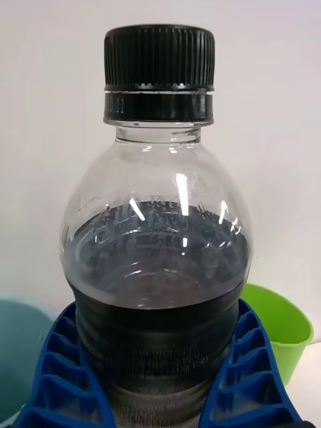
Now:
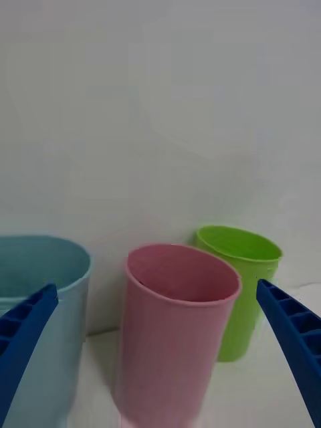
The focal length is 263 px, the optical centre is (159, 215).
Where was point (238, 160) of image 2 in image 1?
[259, 206]
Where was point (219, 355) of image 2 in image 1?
out of view
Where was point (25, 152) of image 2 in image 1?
out of view
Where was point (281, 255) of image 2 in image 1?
[311, 336]
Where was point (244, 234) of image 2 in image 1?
[261, 294]
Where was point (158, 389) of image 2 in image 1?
out of view
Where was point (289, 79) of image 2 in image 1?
out of view
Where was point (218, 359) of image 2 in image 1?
out of view
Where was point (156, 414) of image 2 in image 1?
out of view
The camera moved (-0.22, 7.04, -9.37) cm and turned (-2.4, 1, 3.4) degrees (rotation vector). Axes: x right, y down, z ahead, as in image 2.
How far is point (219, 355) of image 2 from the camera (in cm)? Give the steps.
Same point in image 1: out of view, so can't triangulate
Depth ≈ 48.8 cm
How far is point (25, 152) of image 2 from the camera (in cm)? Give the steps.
Same point in image 1: out of view, so can't triangulate
Depth ≈ 36.5 cm
